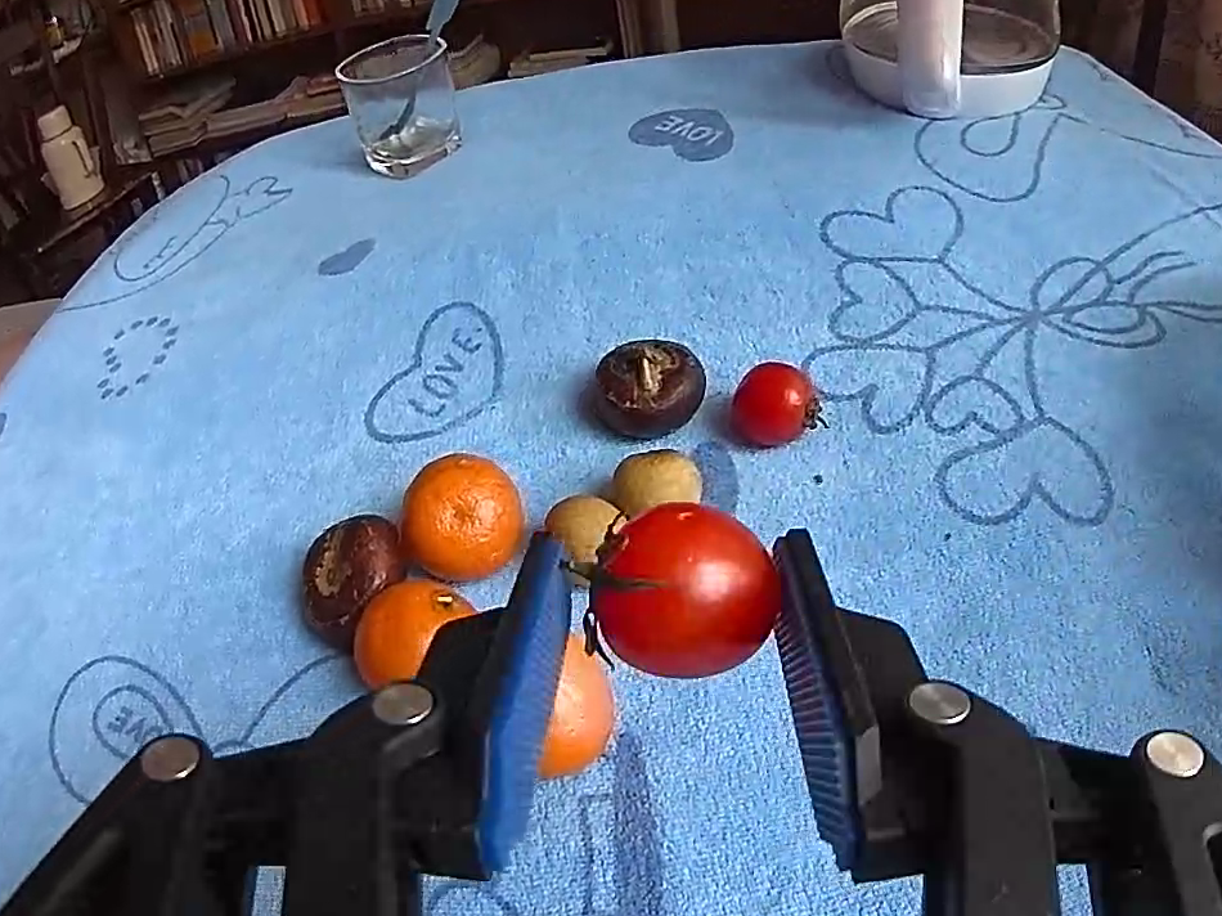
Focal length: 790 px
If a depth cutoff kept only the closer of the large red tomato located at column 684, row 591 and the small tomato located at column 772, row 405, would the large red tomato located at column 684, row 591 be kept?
yes

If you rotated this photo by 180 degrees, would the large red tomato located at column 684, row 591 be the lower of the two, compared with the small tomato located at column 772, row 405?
no

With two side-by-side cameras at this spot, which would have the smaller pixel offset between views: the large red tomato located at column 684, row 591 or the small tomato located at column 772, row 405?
the small tomato

